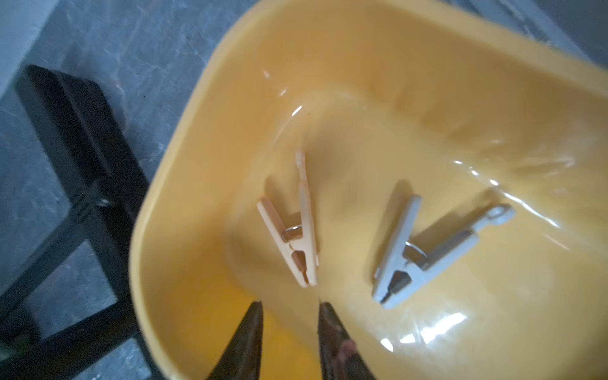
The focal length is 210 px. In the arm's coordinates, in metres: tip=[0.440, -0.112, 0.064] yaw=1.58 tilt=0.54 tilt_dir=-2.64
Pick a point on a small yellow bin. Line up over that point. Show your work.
Small yellow bin: at (157, 197)
Going straight down, the gripper lands at: (310, 280)
Offset right in the image ≈ -0.065 m
Offset up in the image ≈ 0.048 m
Image right, in the arm's axes = (cos(yaw), sin(yaw)) = (cos(1.58), sin(1.58)) = (-0.009, 1.000)
Image up, in the arm's axes = (-sin(yaw), cos(yaw)) = (-1.000, -0.009)
Move = offset right · image right + offset up · image up = -0.065 · (-0.009, 1.000) + 0.048 · (-1.000, -0.009) = (-0.047, -0.065) m
Target = tip + move = (0.440, -0.112) + (-0.047, -0.065) = (0.393, -0.177) m
Length of the move = √((-0.047)² + (-0.065)²) = 0.080 m
Lined up already (within 0.02 m)? 0.080 ≥ 0.02, so no
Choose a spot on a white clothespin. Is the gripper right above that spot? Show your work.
White clothespin: at (425, 253)
Going straight down, the gripper lands at: (310, 280)
Offset right in the image ≈ 0.063 m
Offset up in the image ≈ 0.018 m
Image right, in the arm's axes = (cos(yaw), sin(yaw)) = (cos(1.58), sin(1.58)) = (-0.009, 1.000)
Image up, in the arm's axes = (-sin(yaw), cos(yaw)) = (-1.000, -0.009)
Move = offset right · image right + offset up · image up = 0.063 · (-0.009, 1.000) + 0.018 · (-1.000, -0.009) = (-0.019, 0.063) m
Target = tip + move = (0.440, -0.112) + (-0.019, 0.063) = (0.421, -0.049) m
Length of the move = √((-0.019)² + 0.063²) = 0.066 m
Lined up (within 0.02 m)? 0.066 ≥ 0.02, so no
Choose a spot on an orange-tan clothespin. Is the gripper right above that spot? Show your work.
Orange-tan clothespin: at (296, 237)
Going straight down, the gripper lands at: (310, 280)
Offset right in the image ≈ -0.010 m
Offset up in the image ≈ 0.023 m
Image right, in the arm's axes = (cos(yaw), sin(yaw)) = (cos(1.58), sin(1.58)) = (-0.009, 1.000)
Image up, in the arm's axes = (-sin(yaw), cos(yaw)) = (-1.000, -0.009)
Move = offset right · image right + offset up · image up = -0.010 · (-0.009, 1.000) + 0.023 · (-1.000, -0.009) = (-0.023, -0.010) m
Target = tip + move = (0.440, -0.112) + (-0.023, -0.010) = (0.417, -0.122) m
Length of the move = √((-0.023)² + (-0.010)²) = 0.025 m
Lined up (within 0.02 m)? 0.025 ≥ 0.02, so no
